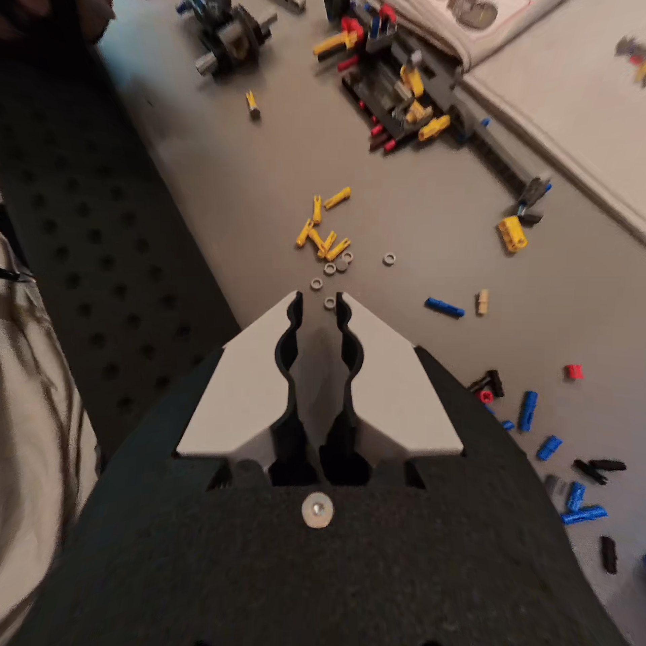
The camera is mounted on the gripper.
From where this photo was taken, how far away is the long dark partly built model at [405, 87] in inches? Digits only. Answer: 7.8
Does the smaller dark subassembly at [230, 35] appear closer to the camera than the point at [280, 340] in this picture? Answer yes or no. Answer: No
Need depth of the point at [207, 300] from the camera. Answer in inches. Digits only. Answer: 6.5
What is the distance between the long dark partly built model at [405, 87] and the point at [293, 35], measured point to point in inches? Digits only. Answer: 4.2
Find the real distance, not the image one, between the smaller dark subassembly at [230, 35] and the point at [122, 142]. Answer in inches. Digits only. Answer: 4.3
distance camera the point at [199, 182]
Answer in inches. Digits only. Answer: 7.9
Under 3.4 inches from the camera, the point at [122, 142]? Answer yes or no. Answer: No
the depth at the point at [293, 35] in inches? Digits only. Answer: 8.7
